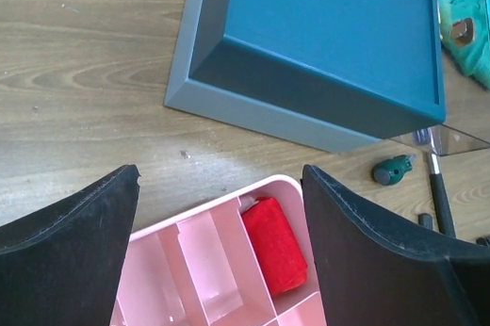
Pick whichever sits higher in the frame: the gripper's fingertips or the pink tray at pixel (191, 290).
the gripper's fingertips
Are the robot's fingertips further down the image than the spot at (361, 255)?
no
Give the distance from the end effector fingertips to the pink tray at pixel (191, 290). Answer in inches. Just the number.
8.2
